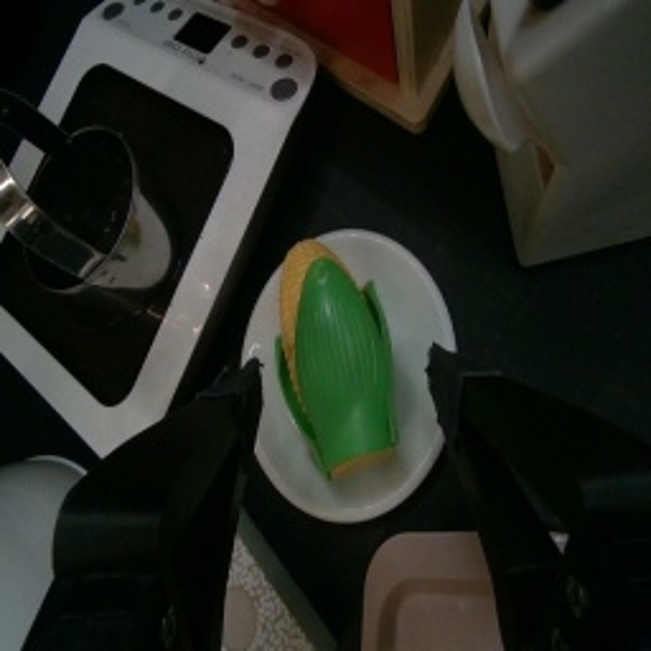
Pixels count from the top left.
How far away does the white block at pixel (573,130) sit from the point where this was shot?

106 millimetres

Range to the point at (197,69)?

209 millimetres

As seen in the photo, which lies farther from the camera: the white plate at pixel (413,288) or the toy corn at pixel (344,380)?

the white plate

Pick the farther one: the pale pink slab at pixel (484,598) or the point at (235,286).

the point at (235,286)

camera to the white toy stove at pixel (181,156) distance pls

202 millimetres

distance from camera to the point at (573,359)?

168 millimetres

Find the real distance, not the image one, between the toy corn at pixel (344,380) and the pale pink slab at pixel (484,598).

89 millimetres

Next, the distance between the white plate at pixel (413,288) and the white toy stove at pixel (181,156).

126 millimetres

